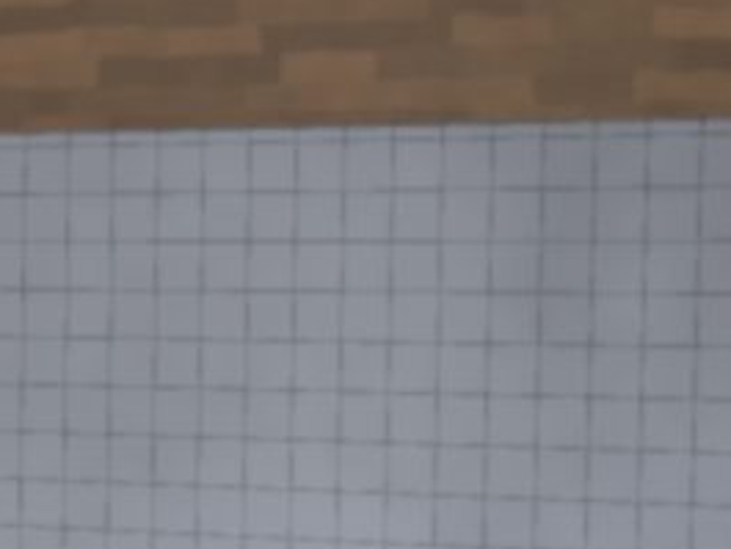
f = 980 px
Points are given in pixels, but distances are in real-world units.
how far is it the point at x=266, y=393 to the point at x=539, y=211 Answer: 0.085 m
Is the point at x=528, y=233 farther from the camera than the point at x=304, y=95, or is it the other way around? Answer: the point at x=304, y=95
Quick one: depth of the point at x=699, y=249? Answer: 0.231 m
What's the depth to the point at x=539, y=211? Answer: 0.244 m
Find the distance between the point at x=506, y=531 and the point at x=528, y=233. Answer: 0.075 m
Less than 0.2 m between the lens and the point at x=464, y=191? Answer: no
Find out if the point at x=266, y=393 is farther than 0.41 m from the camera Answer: no
